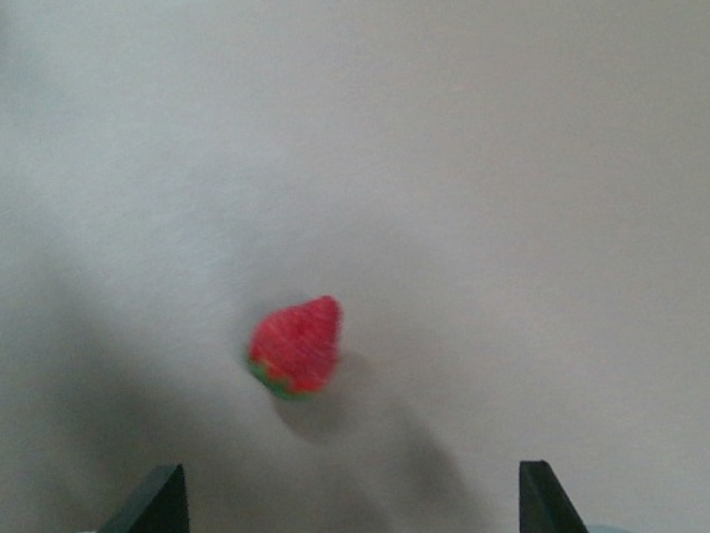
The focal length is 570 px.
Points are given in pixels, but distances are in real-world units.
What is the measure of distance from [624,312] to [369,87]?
0.156 meters

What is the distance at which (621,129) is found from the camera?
0.255m

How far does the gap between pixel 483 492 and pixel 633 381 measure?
7.0cm

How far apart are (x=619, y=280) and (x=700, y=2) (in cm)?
17.8

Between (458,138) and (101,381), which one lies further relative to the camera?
(458,138)

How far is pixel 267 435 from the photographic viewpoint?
0.205 m

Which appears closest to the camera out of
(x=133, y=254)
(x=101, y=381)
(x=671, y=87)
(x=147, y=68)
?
(x=101, y=381)

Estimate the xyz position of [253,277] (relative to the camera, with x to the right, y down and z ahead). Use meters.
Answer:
(-0.041, 0.004, 0.233)

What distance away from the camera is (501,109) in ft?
0.869

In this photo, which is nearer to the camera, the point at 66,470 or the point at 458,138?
the point at 66,470

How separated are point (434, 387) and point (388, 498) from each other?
0.138ft

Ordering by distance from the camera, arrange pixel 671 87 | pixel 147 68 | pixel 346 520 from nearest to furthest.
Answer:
pixel 346 520 < pixel 671 87 < pixel 147 68

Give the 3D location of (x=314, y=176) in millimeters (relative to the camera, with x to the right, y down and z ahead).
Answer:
(-18, -40, 254)

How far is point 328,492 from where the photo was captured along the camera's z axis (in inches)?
7.66

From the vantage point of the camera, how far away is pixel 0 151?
27.1 centimetres

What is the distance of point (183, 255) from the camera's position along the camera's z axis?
24.0 cm

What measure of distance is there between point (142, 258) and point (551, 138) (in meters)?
0.187

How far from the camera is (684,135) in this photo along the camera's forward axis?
0.825 ft

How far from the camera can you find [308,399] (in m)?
0.211

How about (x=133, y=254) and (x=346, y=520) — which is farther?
(x=133, y=254)

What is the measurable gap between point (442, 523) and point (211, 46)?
24.8 centimetres

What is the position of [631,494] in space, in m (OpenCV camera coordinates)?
(0.095, 0.078, 0.187)

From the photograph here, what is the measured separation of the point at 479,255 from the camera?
23.1cm
